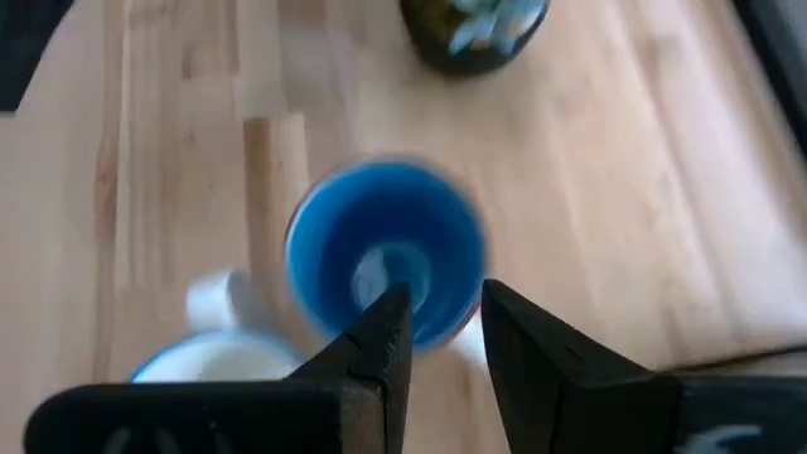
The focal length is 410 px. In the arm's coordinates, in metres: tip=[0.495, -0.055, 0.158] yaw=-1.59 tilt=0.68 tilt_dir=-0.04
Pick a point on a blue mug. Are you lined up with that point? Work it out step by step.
Blue mug: pixel (385, 228)
Where the gripper would land, going straight down: (432, 323)
Gap right in the picture ≈ -0.025 m
Gap up in the picture ≈ 0.064 m
Picture right, in the arm's axes = (cos(yaw), sin(yaw)) = (cos(-1.59), sin(-1.59)) = (-0.019, -1.000)
Picture up, in the arm's axes = (-sin(yaw), cos(yaw)) = (1.000, -0.019)
Move = gap right × picture right + gap up × picture up = -0.025 × (-0.019, -1.000) + 0.064 × (1.000, -0.019) = (0.064, 0.024) m
Target = tip + move = (0.495, -0.055) + (0.064, 0.024) = (0.559, -0.031) m
Distance to move = √(0.064² + 0.024²) = 0.068 m
Lined up (within 0.02 m)? 0.068 ≥ 0.02, so no
